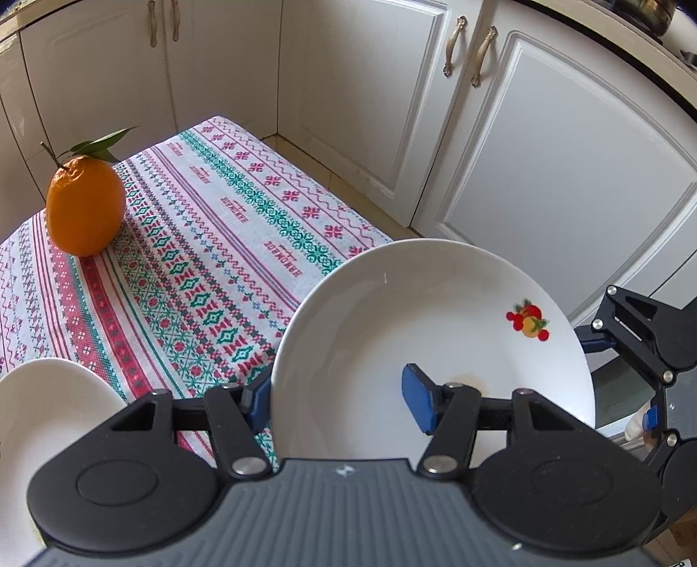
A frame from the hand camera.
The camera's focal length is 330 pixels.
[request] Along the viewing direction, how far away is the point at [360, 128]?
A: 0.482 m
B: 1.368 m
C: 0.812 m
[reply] C: 0.812 m
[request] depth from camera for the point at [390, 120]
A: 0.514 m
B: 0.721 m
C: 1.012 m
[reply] B: 0.721 m
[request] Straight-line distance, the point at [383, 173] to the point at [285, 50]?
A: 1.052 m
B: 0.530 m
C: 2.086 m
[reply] B: 0.530 m
